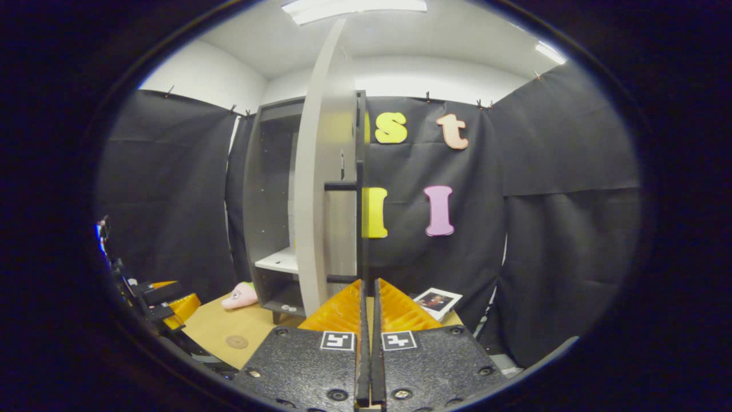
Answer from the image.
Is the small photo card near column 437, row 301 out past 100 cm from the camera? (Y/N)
N
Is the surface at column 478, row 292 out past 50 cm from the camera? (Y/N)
Y
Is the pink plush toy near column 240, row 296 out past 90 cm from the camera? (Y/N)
N
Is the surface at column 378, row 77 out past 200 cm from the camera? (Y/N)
N
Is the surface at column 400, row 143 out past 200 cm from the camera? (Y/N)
N
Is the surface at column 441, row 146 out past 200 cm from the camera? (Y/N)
N
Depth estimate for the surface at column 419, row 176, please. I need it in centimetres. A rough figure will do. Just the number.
78
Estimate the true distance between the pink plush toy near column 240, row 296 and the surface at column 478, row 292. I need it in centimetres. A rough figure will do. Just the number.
105
